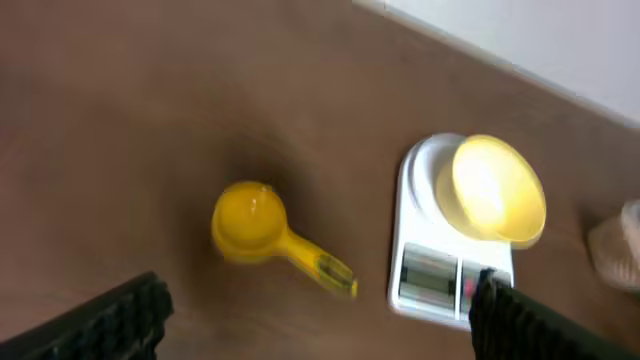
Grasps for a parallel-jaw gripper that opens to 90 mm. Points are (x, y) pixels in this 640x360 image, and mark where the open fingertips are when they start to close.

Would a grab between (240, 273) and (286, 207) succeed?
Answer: Yes

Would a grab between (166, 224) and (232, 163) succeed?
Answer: No

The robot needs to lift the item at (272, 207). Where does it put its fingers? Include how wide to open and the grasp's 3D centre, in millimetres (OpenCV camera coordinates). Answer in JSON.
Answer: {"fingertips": [[287, 270], [301, 231]], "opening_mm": 41, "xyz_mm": [-26, 67, 309]}

